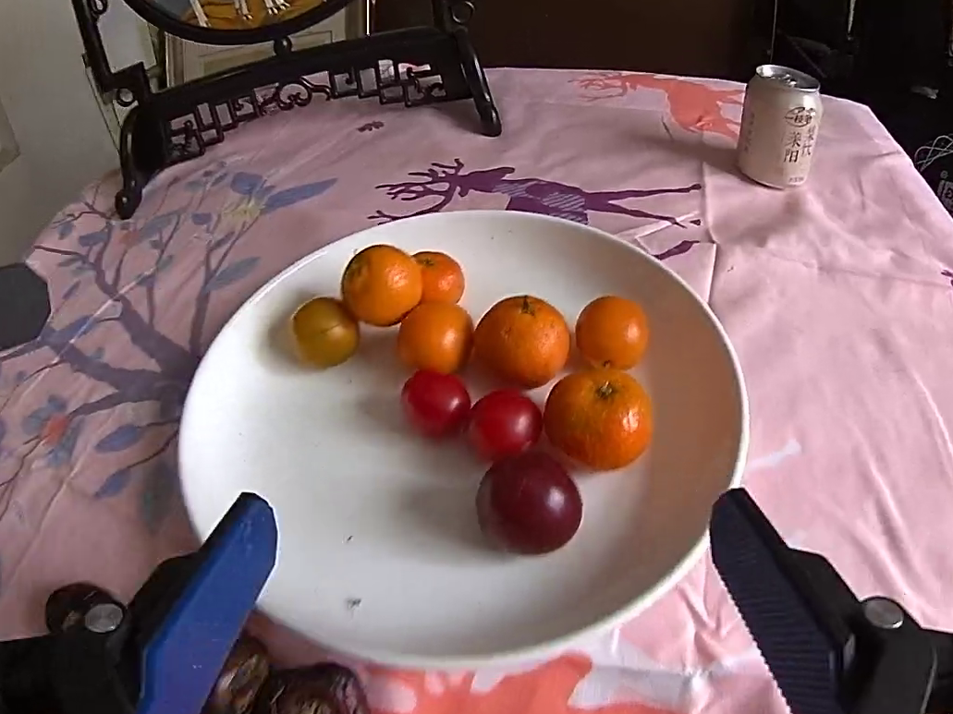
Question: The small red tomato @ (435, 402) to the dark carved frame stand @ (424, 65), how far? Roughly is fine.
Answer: approx. 0.43 meters

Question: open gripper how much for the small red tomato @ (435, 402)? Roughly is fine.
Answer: approx. 0.03 meters

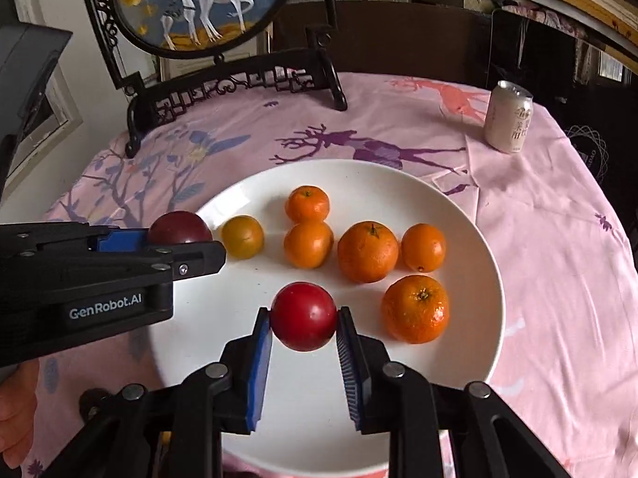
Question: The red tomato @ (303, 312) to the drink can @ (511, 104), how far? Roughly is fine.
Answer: approx. 0.36 meters

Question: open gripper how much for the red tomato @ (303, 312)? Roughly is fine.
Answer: approx. 0.03 meters

